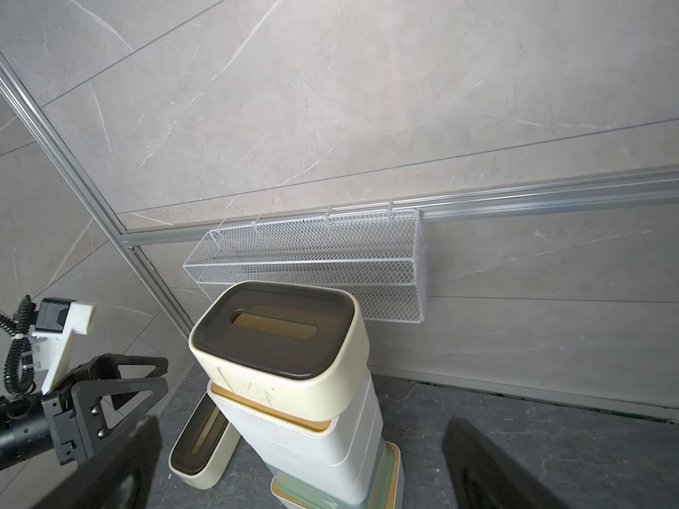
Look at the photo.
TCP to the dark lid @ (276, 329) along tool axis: 195 millimetres
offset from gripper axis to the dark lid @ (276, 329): left: 35 millimetres, down: 116 millimetres
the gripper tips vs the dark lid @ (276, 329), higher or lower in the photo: lower
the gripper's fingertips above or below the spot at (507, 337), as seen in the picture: below
